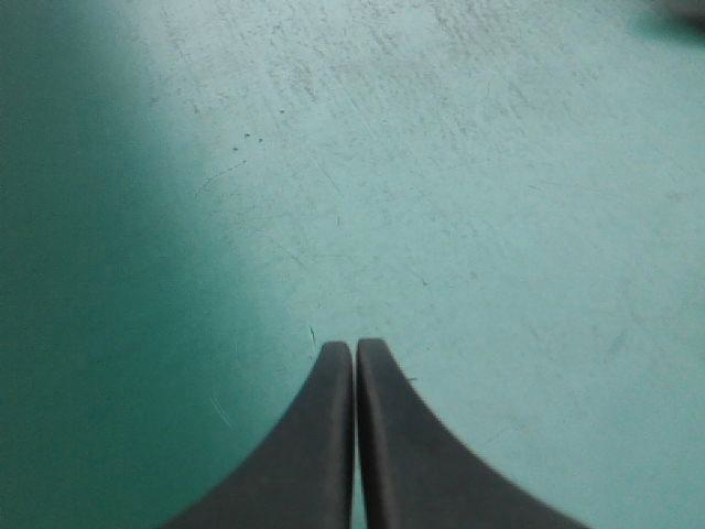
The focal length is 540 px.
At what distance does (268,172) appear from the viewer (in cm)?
33.5

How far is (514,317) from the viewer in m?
0.27

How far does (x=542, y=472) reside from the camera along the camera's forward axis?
0.23m

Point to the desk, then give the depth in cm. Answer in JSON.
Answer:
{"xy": [496, 165], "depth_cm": 32.6}

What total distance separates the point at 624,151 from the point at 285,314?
0.22 metres

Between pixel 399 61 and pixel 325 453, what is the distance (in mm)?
351

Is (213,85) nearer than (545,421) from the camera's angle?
No

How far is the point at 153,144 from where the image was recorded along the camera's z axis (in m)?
0.35

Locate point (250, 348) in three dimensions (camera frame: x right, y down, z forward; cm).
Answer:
(-4.8, 5.5, 26.9)

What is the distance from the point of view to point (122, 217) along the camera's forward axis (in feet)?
1.05

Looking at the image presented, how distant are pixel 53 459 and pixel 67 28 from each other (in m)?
0.34

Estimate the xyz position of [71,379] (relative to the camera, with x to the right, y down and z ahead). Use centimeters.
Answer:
(-13.4, 6.9, 26.5)

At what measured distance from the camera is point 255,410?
0.25 metres

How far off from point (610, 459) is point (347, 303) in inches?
5.29

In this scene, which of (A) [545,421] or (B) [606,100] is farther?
(B) [606,100]

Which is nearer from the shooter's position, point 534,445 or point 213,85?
point 534,445

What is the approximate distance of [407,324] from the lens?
271 millimetres

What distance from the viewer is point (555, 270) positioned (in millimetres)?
283
